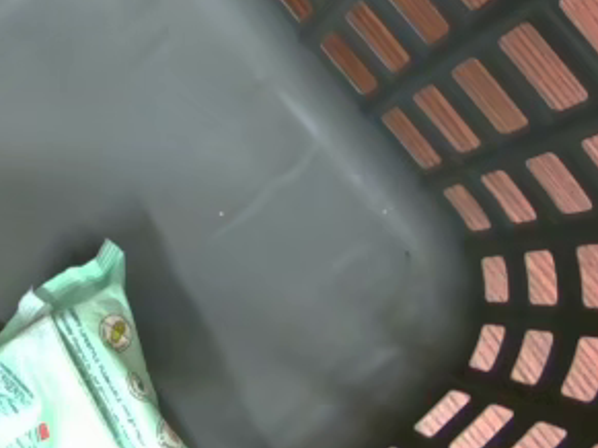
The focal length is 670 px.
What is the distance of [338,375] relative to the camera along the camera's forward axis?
0.26 meters

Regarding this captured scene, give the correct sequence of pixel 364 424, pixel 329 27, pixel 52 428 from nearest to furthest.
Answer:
pixel 52 428 < pixel 329 27 < pixel 364 424

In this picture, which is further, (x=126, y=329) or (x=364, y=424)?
(x=364, y=424)

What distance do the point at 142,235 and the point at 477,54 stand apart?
13.0cm

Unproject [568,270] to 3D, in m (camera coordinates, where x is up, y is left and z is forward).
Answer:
(-0.015, -0.081, 0.224)

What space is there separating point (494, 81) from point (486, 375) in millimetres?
103

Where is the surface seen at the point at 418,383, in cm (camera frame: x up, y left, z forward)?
(-6.1, -4.4, 26.4)

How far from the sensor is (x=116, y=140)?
0.25 m

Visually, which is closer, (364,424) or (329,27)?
(329,27)

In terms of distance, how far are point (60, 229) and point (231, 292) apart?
0.07m

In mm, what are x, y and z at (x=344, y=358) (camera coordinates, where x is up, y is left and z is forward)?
(-52, -16, 264)

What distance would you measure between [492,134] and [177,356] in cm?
13.3

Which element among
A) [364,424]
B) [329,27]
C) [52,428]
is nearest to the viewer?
[52,428]

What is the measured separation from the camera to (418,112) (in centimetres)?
23.8

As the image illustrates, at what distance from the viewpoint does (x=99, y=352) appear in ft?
0.67

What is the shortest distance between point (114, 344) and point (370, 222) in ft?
0.38

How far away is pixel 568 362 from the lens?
217 millimetres

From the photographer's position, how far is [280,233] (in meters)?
0.26

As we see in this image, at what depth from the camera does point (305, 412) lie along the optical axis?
0.26m

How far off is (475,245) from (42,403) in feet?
0.54

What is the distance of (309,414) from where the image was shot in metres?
0.26

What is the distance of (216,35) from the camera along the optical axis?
26.3 cm

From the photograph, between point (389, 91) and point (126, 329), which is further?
point (389, 91)
